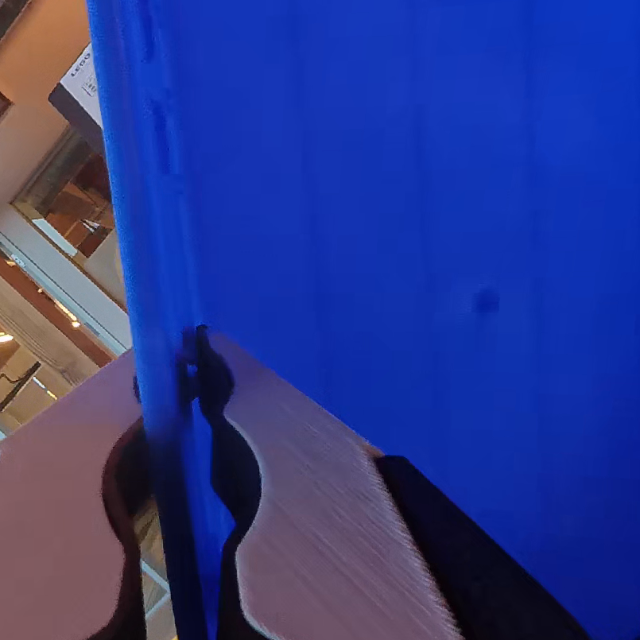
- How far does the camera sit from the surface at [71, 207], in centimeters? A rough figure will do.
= 404
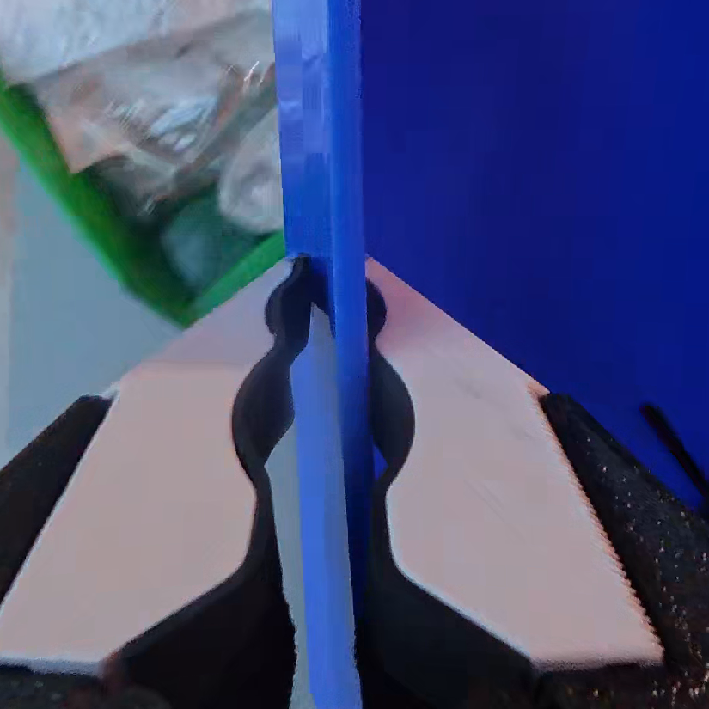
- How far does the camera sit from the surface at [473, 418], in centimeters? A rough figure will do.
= 9
